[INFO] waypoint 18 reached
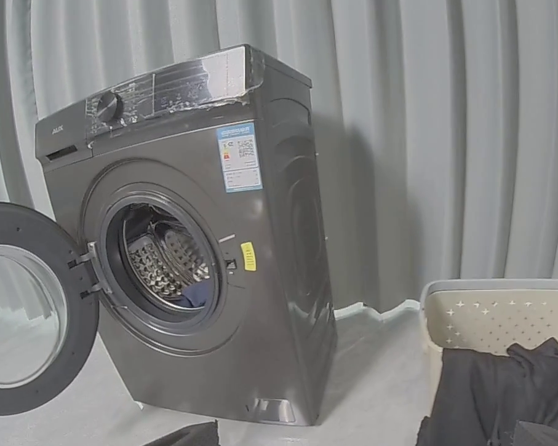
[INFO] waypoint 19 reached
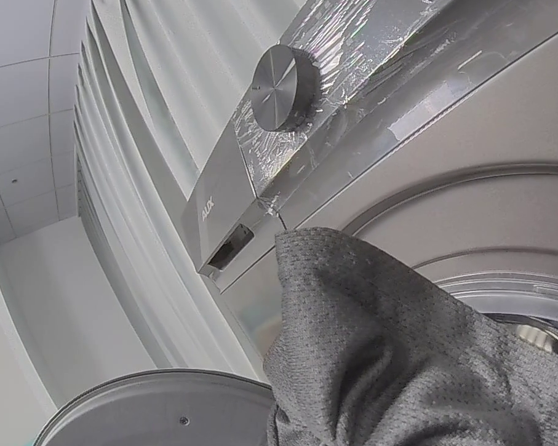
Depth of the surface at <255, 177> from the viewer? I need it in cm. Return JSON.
{"result_cm": 27.1}

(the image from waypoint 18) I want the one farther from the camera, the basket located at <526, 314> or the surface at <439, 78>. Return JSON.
{"result": "surface at <439, 78>"}

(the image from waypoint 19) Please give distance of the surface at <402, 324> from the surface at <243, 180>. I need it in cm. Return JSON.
{"result_cm": 23.6}

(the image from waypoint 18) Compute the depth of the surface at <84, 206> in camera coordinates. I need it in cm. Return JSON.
{"result_cm": 71.5}

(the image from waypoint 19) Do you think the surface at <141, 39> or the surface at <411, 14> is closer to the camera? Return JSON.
{"result": "surface at <411, 14>"}

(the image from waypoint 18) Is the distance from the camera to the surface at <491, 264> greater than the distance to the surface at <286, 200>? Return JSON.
{"result": true}

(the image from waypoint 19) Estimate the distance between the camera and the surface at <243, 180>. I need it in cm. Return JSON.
{"result_cm": 29.0}

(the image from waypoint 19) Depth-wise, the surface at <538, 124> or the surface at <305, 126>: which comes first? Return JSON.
{"result": "surface at <538, 124>"}

